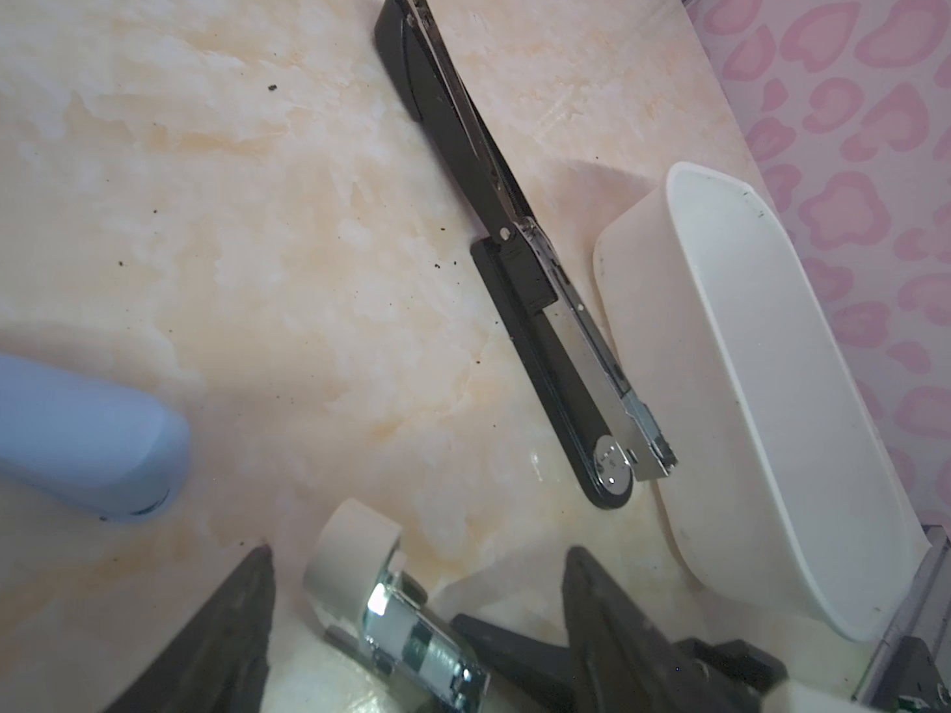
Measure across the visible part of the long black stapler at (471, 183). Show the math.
True size ≈ 27.6 cm
Opposite edges: (379, 14), (632, 480)
Size in pixels = sqrt((632 - 379)^2 + (480 - 14)^2) = 530 px
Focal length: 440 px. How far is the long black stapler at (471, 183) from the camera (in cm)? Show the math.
Depth = focal length * true size / size in pixels = 440 * 27.6 / 530 = 22.9 cm
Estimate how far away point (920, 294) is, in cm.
49.7
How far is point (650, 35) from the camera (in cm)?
51.3
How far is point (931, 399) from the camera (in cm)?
49.8
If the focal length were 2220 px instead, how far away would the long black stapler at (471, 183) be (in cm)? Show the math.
Depth = focal length * true size / size in pixels = 2220 * 27.6 / 530 = 115.6 cm
